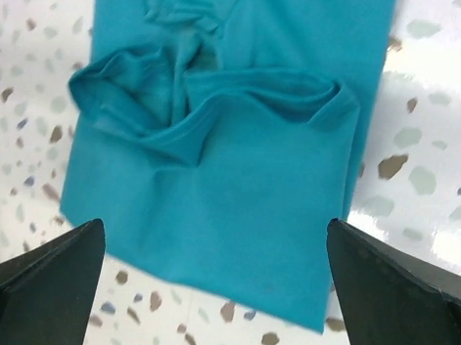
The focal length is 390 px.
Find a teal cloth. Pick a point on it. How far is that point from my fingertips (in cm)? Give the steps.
Where the fingertips would meet: at (214, 228), depth ≈ 14.9 cm
Teal cloth: at (224, 97), depth ≈ 23.3 cm
Ahead = object depth − fingertip depth = 23.3 − 14.9 = 8.4 cm
Right of the fingertips ≈ 0.5 cm
Down from the fingertips ≈ -6.9 cm
Total distance = √(ahead² + right² + down²) = √(8.4² + 0.5² + (-6.9)²) = 10.9 cm
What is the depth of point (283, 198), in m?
0.253
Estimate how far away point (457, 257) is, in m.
0.234
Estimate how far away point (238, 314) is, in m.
0.310
